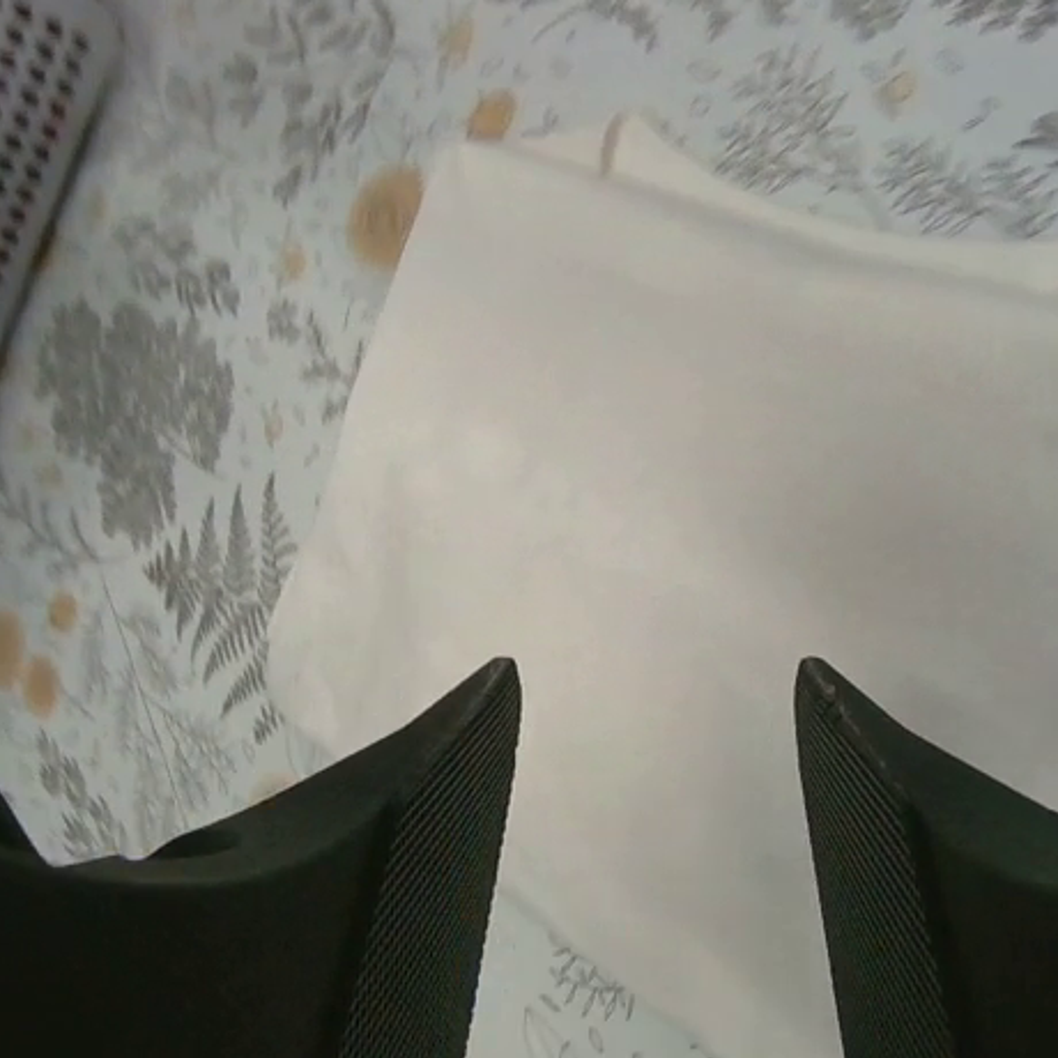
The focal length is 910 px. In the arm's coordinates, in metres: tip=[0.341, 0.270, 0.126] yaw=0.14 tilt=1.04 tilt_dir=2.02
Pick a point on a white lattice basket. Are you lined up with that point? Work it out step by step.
White lattice basket: at (14, 67)
Going straight down, the gripper lands at: (847, 667)
Offset right in the image ≈ -0.340 m
Offset up in the image ≈ 0.251 m
Image right, in the arm's axes = (cos(yaw), sin(yaw)) = (cos(0.14), sin(0.14)) = (0.990, 0.140)
Image up, in the arm's axes = (-sin(yaw), cos(yaw)) = (-0.140, 0.990)
Move = offset right × image right + offset up × image up = -0.340 × (0.990, 0.140) + 0.251 × (-0.140, 0.990) = (-0.372, 0.201) m
Target = tip + move = (0.341, 0.270) + (-0.372, 0.201) = (-0.031, 0.471) m
Distance to move = √((-0.372)² + 0.201²) = 0.423 m
Lined up (within 0.02 m)? 0.423 ≥ 0.02, so no
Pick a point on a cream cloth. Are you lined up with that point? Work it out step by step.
Cream cloth: at (679, 438)
Going straight down, the gripper lands at: (847, 667)
Offset right in the image ≈ -0.038 m
Offset up in the image ≈ 0.063 m
Image right, in the arm's axes = (cos(yaw), sin(yaw)) = (cos(0.14), sin(0.14)) = (0.990, 0.140)
Image up, in the arm's axes = (-sin(yaw), cos(yaw)) = (-0.140, 0.990)
Move = offset right × image right + offset up × image up = -0.038 × (0.990, 0.140) + 0.063 × (-0.140, 0.990) = (-0.046, 0.057) m
Target = tip + move = (0.341, 0.270) + (-0.046, 0.057) = (0.295, 0.327) m
Distance to move = √((-0.046)² + 0.057²) = 0.073 m
Lined up (within 0.02 m)? 0.073 ≥ 0.02, so no
